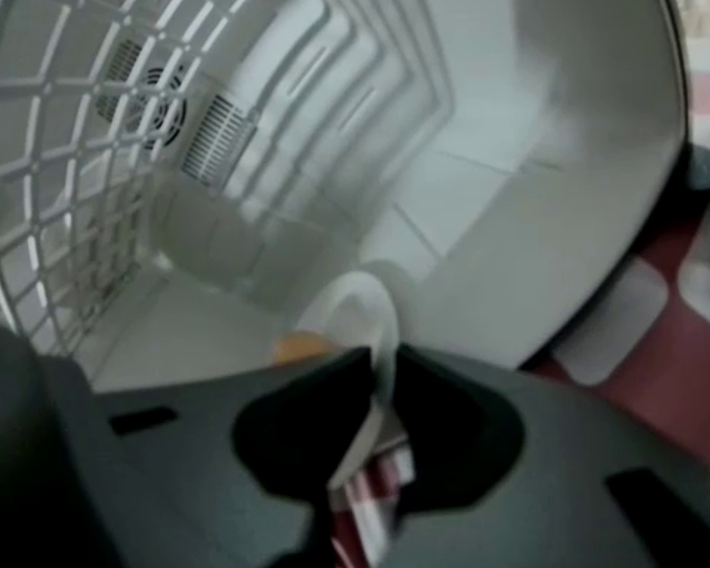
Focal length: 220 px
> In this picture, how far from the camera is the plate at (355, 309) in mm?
Around 165 mm.
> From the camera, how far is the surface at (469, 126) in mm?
Around 135 mm.
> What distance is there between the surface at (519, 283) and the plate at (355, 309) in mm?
Around 110 mm.
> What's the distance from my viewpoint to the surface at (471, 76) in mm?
Around 100 mm.
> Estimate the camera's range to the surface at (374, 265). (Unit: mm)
Around 182 mm.
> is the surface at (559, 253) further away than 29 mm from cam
Yep.
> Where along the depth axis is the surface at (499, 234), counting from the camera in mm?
Around 95 mm.
